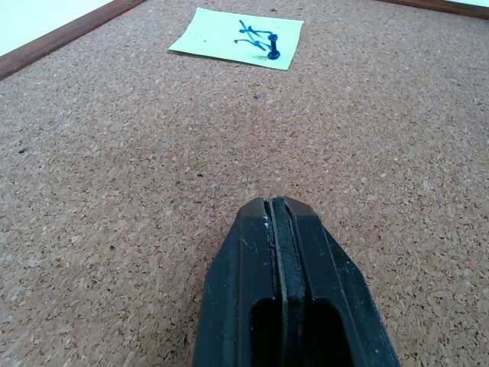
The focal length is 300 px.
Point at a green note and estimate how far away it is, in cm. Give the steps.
Location: (229, 34)
Edges: (187, 27), (296, 46)
Size in the image = √((296 − 187)² + (46 − 27)²) = 111 px
Physical size ≈ 7.5 cm
Depth = focal length × physical size / size in the image = 300 × 7.5 / 111 = 20.3 cm
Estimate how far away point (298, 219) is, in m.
0.079
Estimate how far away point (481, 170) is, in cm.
12.4
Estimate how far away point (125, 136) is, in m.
0.134
